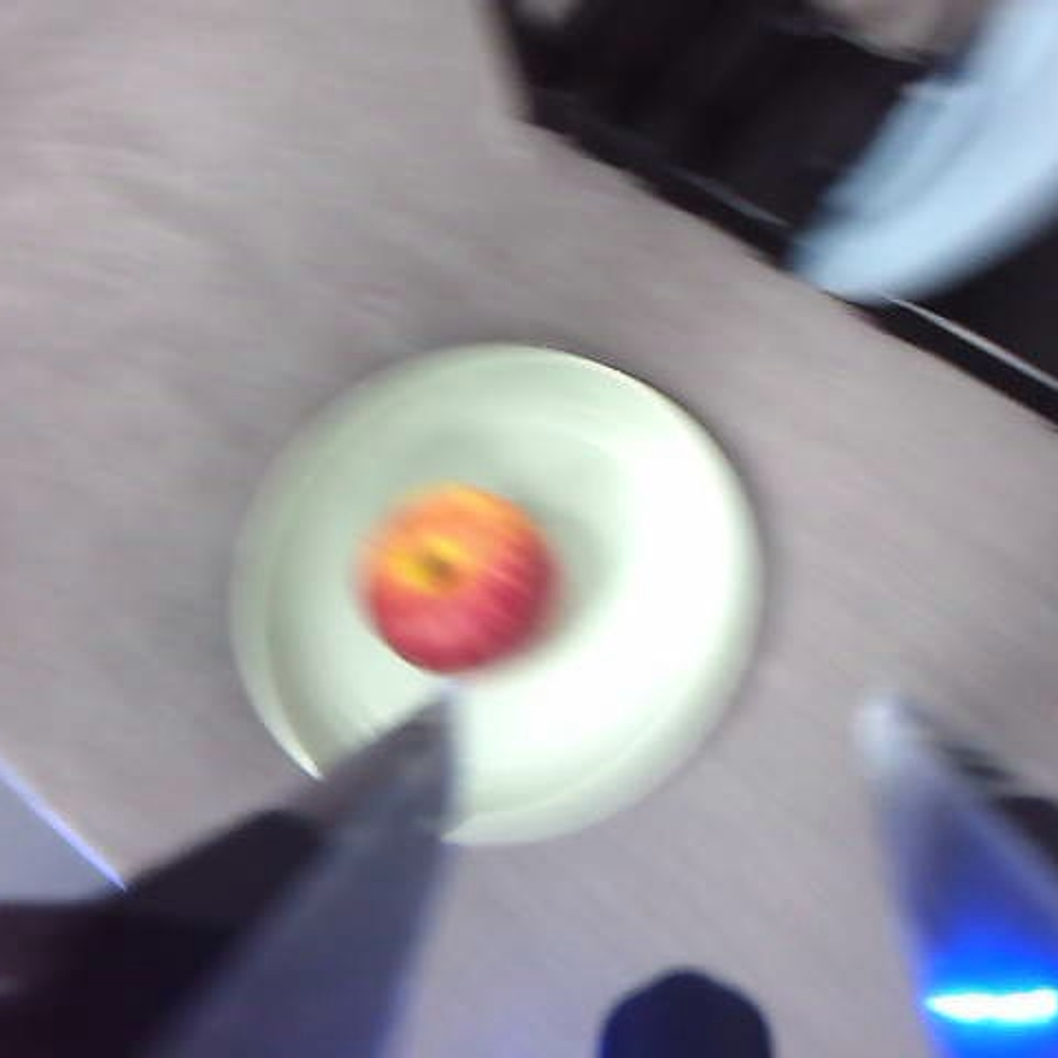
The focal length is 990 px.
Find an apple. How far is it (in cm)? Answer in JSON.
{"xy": [459, 578], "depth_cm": 34.6}
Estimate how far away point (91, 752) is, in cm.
40.9
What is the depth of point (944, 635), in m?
0.40
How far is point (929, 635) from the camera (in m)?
0.40
